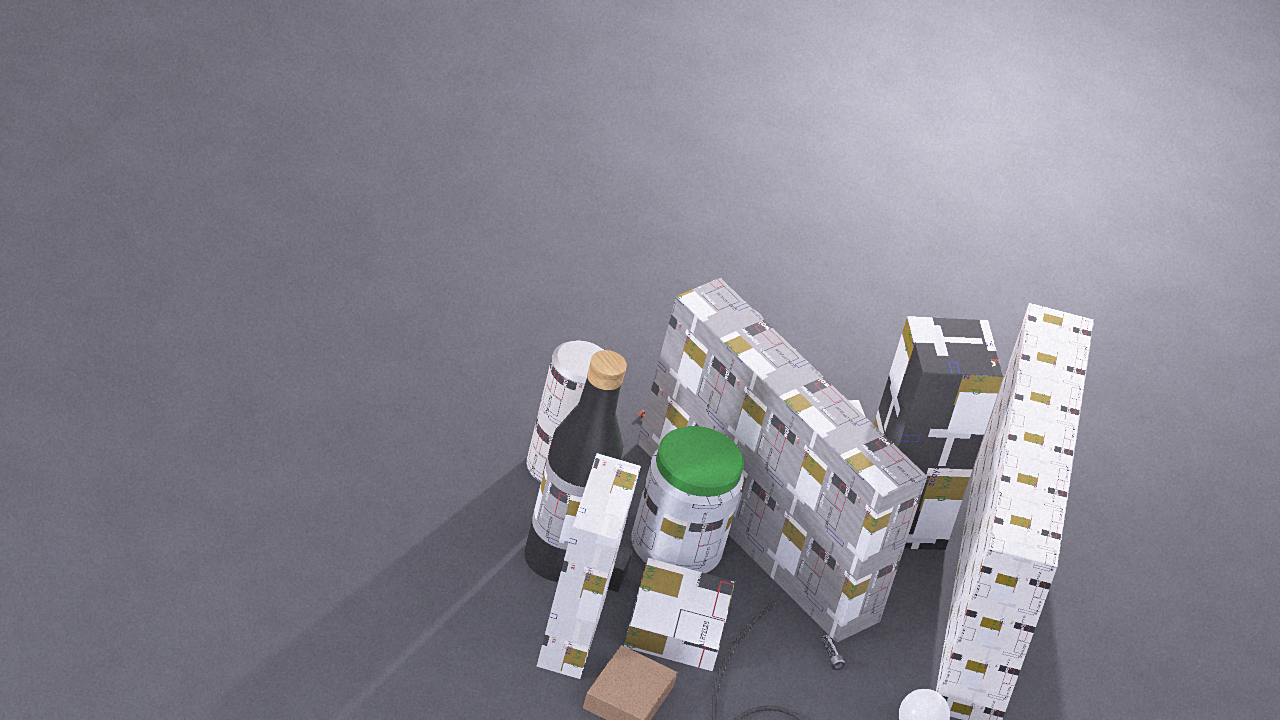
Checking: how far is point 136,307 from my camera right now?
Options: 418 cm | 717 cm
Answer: 418 cm
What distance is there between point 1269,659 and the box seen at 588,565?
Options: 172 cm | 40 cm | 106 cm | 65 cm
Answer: 65 cm
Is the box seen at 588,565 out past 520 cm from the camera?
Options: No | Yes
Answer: No
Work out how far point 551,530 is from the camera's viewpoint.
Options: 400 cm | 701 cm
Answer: 400 cm
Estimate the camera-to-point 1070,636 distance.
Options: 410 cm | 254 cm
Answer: 410 cm
